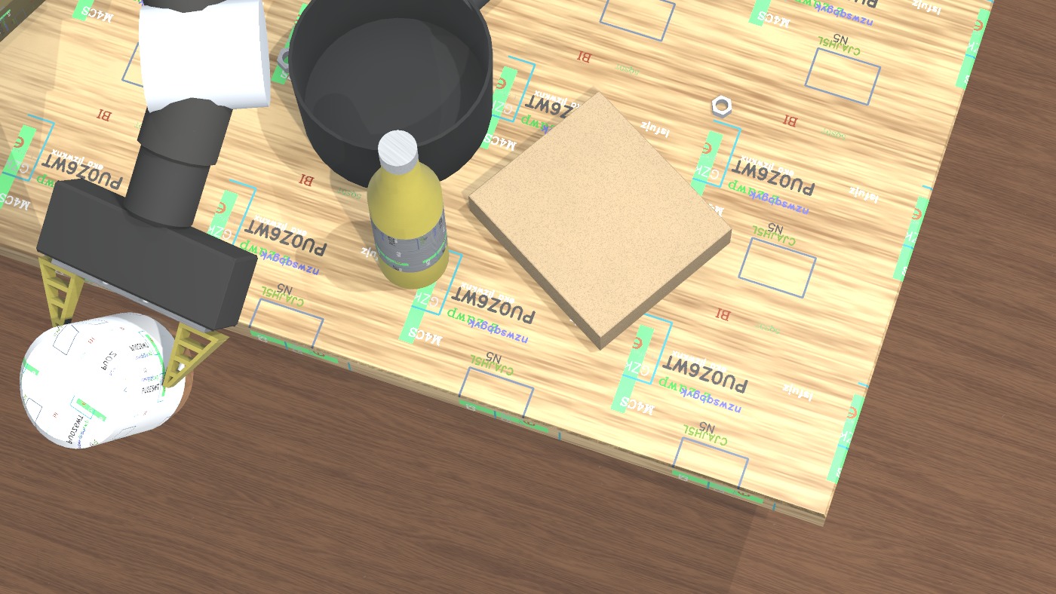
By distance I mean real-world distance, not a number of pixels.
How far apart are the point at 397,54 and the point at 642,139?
9.11 inches

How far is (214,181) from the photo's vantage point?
2382mm

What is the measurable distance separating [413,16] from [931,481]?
101.7 centimetres

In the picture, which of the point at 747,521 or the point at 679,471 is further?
the point at 747,521

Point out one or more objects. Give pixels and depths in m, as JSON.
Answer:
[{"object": "nut", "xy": [723, 101], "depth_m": 2.396}, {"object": "pot", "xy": [393, 81], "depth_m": 2.408}]

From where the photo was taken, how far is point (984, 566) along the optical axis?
3.113 metres

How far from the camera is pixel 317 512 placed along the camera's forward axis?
10.321 feet

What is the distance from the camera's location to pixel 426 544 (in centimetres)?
313.1

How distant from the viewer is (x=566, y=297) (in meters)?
2.305

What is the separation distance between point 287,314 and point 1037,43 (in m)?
1.319

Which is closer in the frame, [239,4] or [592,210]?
[239,4]

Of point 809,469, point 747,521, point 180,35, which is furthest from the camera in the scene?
point 747,521

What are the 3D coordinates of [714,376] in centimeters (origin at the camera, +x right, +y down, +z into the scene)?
(15.5, 6.6, 231.6)

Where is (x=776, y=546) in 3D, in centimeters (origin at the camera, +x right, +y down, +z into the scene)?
(27.8, 28.0, 312.4)

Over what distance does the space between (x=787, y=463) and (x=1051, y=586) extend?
2.997 ft

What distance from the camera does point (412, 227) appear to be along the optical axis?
2216 mm

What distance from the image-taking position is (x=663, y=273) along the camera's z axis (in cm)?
231.1

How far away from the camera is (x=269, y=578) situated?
122.85 inches
